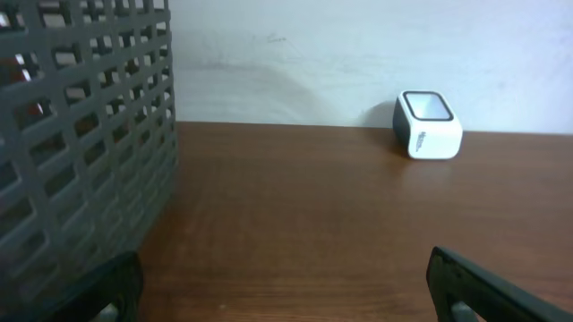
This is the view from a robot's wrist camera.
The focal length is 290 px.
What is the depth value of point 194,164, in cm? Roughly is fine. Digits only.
48

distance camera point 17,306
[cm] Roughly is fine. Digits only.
16

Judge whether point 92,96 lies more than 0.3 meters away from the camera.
No

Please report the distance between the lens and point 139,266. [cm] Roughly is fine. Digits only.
9

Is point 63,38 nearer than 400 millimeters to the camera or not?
Yes

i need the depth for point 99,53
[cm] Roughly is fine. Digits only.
20

